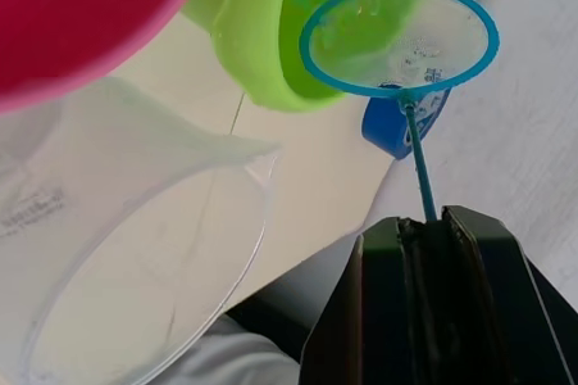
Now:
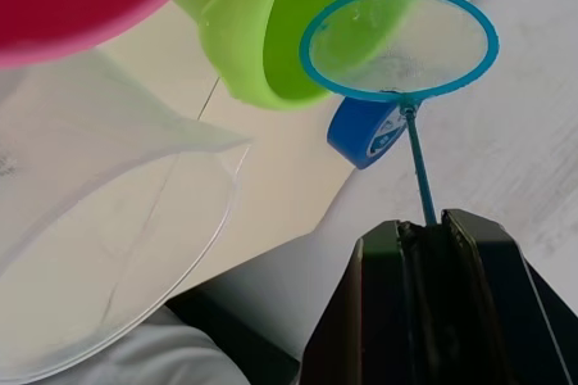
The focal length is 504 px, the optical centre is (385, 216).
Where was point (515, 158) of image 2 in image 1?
[558, 127]
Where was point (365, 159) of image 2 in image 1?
[403, 149]
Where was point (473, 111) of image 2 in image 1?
[508, 84]
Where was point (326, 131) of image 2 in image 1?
[359, 125]
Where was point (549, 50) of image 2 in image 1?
out of view
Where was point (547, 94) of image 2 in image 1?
out of view
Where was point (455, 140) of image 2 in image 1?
[493, 117]
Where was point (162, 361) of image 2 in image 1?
[229, 369]
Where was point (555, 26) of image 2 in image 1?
out of view
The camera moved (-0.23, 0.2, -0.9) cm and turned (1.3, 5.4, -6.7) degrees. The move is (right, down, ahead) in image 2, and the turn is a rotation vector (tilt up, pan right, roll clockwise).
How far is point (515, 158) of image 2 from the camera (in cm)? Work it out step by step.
Match in image 1: (558, 127)
Lens distortion: small
Without the rotation = (558, 127) rotated by (-1.3, -5.4, 6.7) degrees = (514, 158)
Parallax in x = 514 - 515 = -1 px, too small to triangulate
Depth ≈ 67.8 cm
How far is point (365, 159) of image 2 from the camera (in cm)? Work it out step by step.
Match in image 1: (403, 149)
Lens distortion: small
Without the rotation = (403, 149) rotated by (-1.3, -5.4, 6.7) degrees = (363, 160)
Parallax in x = 363 - 365 = -2 px, too small to triangulate
Depth ≈ 52.3 cm
